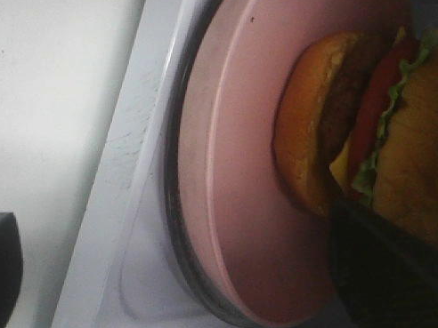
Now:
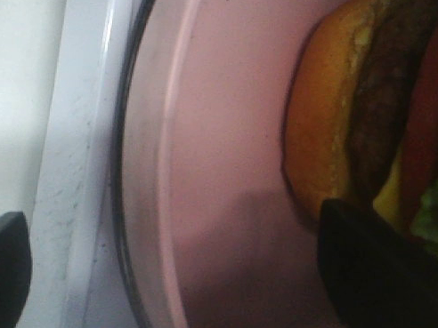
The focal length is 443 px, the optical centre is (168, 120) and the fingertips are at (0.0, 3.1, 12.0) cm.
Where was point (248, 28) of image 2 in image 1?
[262, 42]
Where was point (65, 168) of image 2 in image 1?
[134, 118]
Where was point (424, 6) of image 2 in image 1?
[378, 43]
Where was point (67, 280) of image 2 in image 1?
[130, 188]
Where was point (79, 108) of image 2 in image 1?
[149, 80]
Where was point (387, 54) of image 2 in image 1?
[351, 72]
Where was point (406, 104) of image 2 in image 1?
[358, 105]
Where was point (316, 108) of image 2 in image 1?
[301, 103]
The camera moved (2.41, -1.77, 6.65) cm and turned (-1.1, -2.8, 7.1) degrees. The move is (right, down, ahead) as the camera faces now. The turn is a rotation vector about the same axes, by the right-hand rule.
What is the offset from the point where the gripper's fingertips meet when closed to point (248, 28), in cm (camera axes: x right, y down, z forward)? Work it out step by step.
In image 1: (262, 42)
Lens distortion: small
With the camera's turn undone = (262, 42) rotated by (1.1, 2.8, -7.1) degrees = (274, 20)
Parallax in x = 274 - 248 = 26 px
Pixels from centre = 274 - 168 = 106 px
Depth = (focal length · move right - pixels from centre · move ahead) / parallax = (443 · 2.41 - 106 · 6.65) / 26 = (1067.63 - 704.9) / 26 = 362.73 / 26 = 14.0 cm
Right of the camera = (x - centre x) · depth / focal length = (248 - 168) · 14.0 / 443 = 2.5 cm
Down from the camera = (y - centre y) · depth / focal length = (28 - 120) · 14.0 / 443 = -2.9 cm
Offset = (right, down, depth) - fingertips = (2.5, -2.9, 14.0) - (0.0, 3.1, 12.0) = (2.5, -6.0, 2.0) cm
Would closing now pinch that exact spot? no
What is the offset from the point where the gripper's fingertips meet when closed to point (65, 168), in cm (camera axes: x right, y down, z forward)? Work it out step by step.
In image 1: (134, 118)
Lens distortion: small
With the camera's turn undone = (134, 118) rotated by (1.1, 2.8, -7.1) degrees = (155, 112)
Parallax in x = 155 - 65 = 90 px
Pixels from centre = 155 - 168 = -13 px
Depth = (focal length · move right - pixels from centre · move ahead) / parallax = (443 · 2.41 - (-13) · 6.65) / 90 = (1067.63 - (-86.45)) / 90 = 1154.08 / 90 = 12.8 cm
Right of the camera = (x - centre x) · depth / focal length = (65 - 168) · 12.8 / 443 = -3.0 cm
Down from the camera = (y - centre y) · depth / focal length = (168 - 120) · 12.8 / 443 = 1.4 cm
Offset = (right, down, depth) - fingertips = (-3.0, 1.4, 12.8) - (0.0, 3.1, 12.0) = (-3.0, -1.7, 0.8) cm
Would closing now pinch that exact spot? maybe
